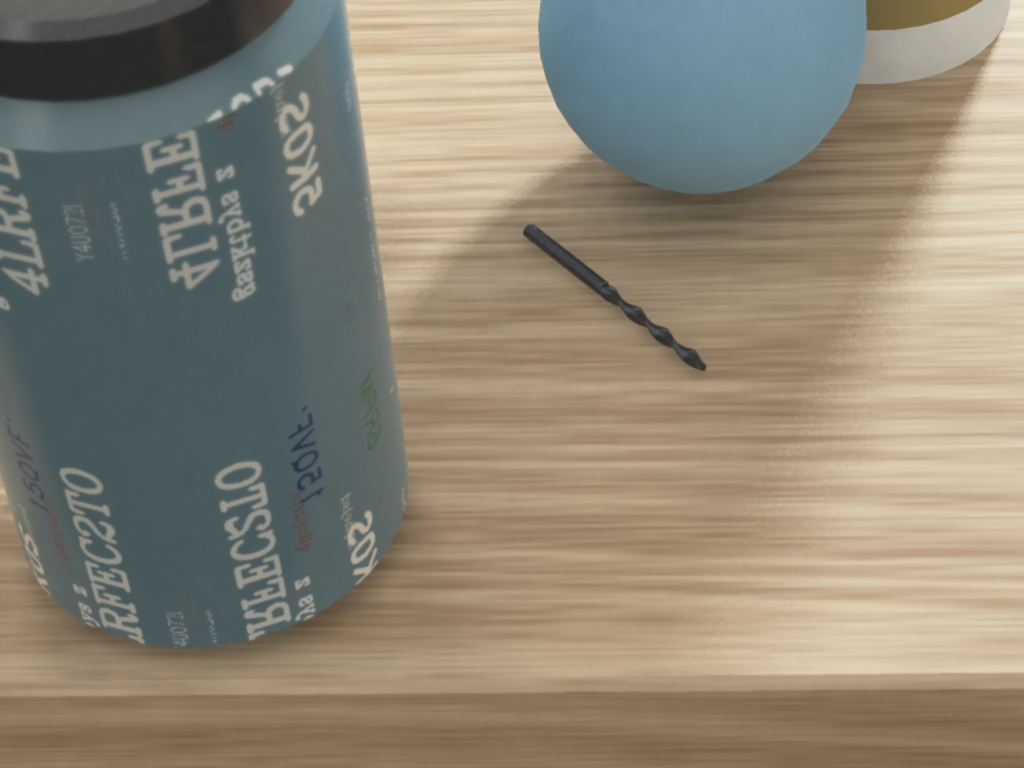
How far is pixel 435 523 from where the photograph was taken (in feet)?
1.580

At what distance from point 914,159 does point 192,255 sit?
0.205m

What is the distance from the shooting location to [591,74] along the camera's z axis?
1.651 ft

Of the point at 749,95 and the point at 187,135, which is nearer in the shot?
the point at 187,135

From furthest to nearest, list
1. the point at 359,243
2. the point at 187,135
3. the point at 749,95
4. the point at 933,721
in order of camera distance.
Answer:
the point at 749,95 → the point at 933,721 → the point at 359,243 → the point at 187,135

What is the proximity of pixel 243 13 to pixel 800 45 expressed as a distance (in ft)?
0.516

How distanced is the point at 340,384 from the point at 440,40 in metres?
0.168

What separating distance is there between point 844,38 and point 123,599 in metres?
0.178

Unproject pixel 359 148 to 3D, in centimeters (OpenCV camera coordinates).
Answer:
(-2.5, -3.8, 41.5)

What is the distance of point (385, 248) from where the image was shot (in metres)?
0.534

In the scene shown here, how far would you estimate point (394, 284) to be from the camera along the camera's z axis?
526 millimetres

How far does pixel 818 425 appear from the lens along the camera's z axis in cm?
49.3

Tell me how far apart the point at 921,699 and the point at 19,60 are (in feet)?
0.644

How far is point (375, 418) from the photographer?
0.448 metres

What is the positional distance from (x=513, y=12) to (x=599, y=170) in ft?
0.189

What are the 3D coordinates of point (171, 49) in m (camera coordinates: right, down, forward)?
(-0.049, -0.048, 0.366)

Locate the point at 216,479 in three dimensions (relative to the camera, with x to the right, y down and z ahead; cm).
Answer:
(-4.9, 1.6, 42.6)

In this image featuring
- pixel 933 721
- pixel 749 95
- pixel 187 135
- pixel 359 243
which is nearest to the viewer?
pixel 187 135

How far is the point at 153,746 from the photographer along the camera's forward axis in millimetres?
472

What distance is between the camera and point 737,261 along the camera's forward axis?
52.5 cm

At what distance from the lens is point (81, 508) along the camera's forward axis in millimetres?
434

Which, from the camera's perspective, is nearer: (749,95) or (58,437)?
(58,437)

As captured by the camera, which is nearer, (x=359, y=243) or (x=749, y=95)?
(x=359, y=243)
